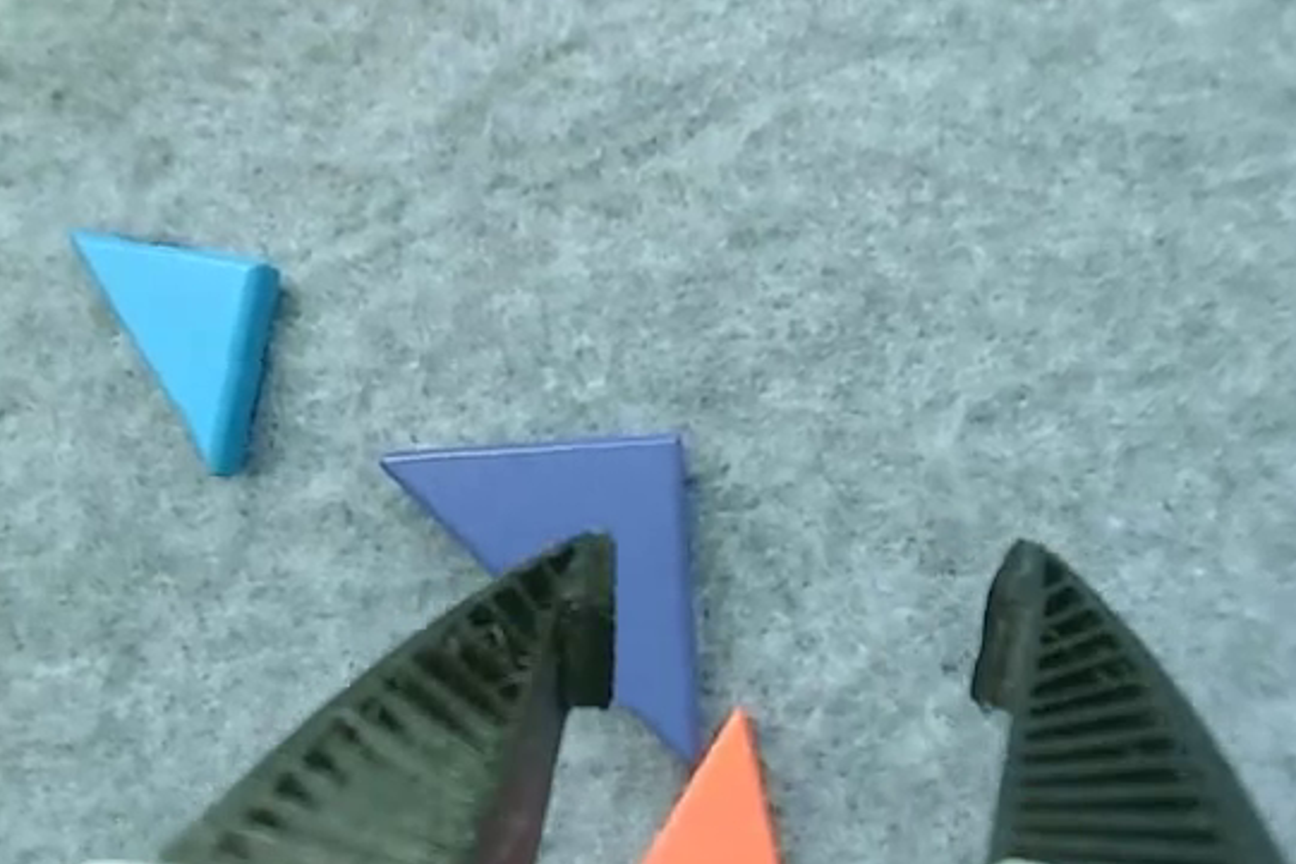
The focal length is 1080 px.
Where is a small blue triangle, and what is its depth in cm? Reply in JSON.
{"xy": [195, 307], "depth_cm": 17.3}
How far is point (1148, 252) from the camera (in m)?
0.167
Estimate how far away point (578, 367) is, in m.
0.174
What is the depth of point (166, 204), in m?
0.186
